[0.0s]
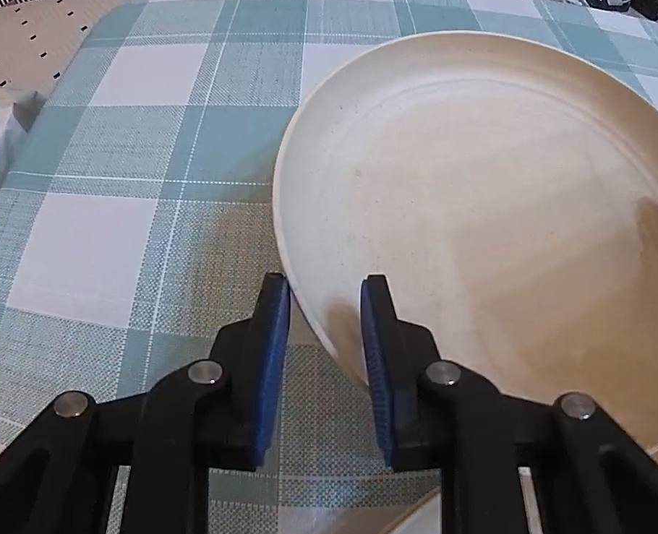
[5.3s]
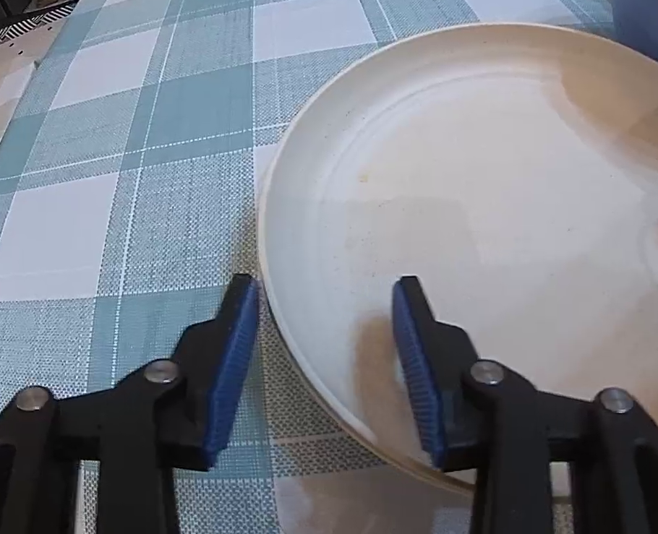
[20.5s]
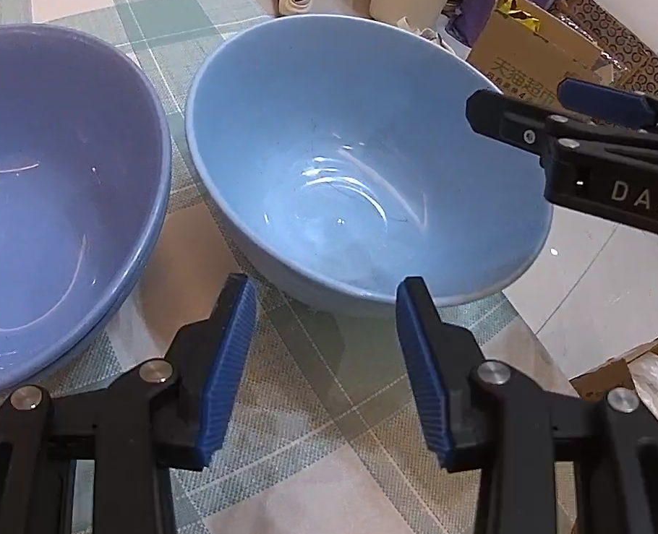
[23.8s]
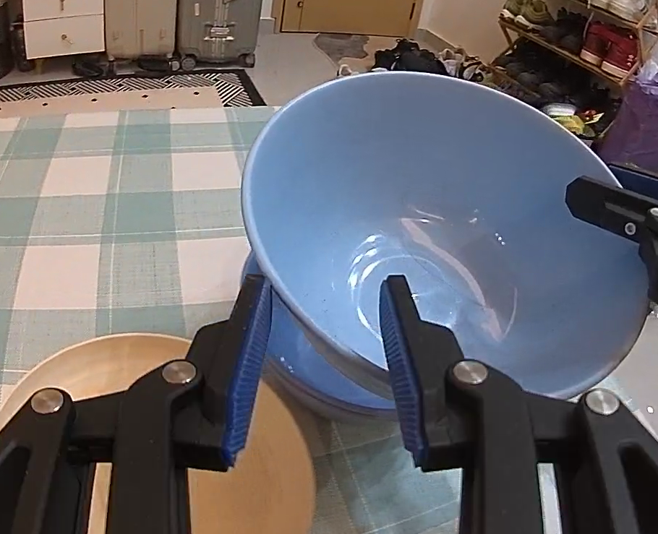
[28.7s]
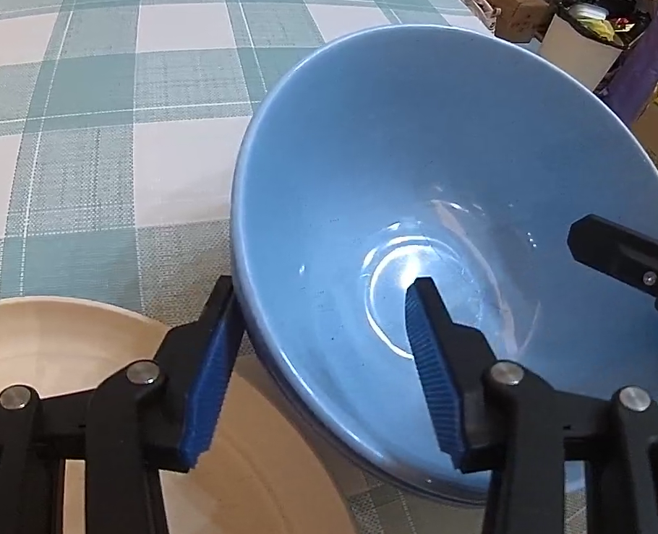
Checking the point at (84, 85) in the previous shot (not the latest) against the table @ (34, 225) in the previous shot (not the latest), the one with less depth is the table @ (34, 225) in the previous shot (not the latest).
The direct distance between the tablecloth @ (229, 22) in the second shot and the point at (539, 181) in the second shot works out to 28.7 cm.
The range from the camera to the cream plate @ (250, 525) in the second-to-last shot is 29.9 cm.
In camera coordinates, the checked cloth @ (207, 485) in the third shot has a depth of 22.7 cm.
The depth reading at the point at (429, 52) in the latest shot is 17.9 cm.
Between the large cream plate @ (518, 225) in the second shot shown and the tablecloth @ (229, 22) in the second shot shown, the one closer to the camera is the large cream plate.
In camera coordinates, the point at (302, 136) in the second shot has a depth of 18.9 cm.
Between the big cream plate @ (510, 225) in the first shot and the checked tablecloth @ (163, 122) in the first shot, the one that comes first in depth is the big cream plate.
